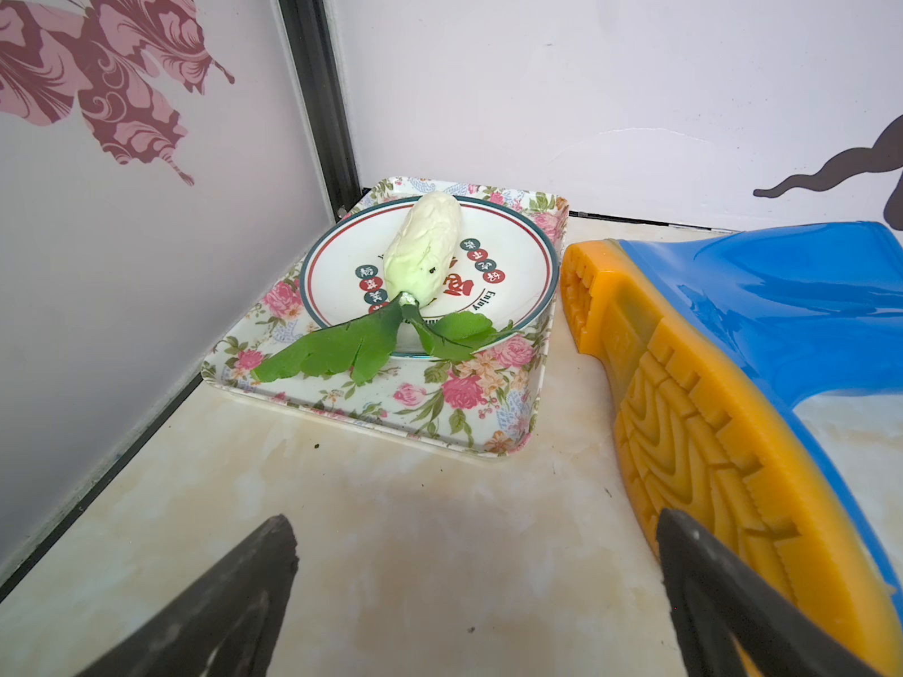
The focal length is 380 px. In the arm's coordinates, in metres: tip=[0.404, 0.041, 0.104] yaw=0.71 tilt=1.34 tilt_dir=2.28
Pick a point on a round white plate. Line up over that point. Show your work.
Round white plate: at (501, 278)
Where the gripper would land: (468, 641)
Gap right in the picture ~ 0.028 m
Gap up in the picture ~ 0.216 m
Picture right, in the arm's axes = (cos(yaw), sin(yaw)) = (cos(0.71), sin(0.71)) = (0.758, 0.652)
Picture up, in the arm's axes = (-sin(yaw), cos(yaw)) = (-0.652, 0.758)
Move = gap right * picture right + gap up * picture up = 0.028 * (0.758, 0.652) + 0.216 * (-0.652, 0.758) = (-0.120, 0.182) m
New position = tip + move = (0.404, 0.041) + (-0.120, 0.182) = (0.284, 0.223) m
Distance to move = sqrt((-0.120)**2 + 0.182**2) = 0.218 m
Lined up before the move (within 0.02 m)? 0.218 >= 0.02, so no
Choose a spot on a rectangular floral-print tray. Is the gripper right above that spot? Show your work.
Rectangular floral-print tray: at (463, 407)
Where the gripper would land: (468, 641)
Gap right in the picture ~ -0.002 m
Gap up in the picture ~ 0.105 m
Picture right, in the arm's axes = (cos(yaw), sin(yaw)) = (cos(0.71), sin(0.71)) = (0.758, 0.652)
Picture up, in the arm's axes = (-sin(yaw), cos(yaw)) = (-0.652, 0.758)
Move = gap right * picture right + gap up * picture up = -0.002 * (0.758, 0.652) + 0.105 * (-0.652, 0.758) = (-0.070, 0.078) m
New position = tip + move = (0.404, 0.041) + (-0.070, 0.078) = (0.334, 0.119) m
Distance to move = sqrt((-0.070)**2 + 0.078**2) = 0.105 m
Lined up (within 0.02 m)? 0.105 >= 0.02, so no
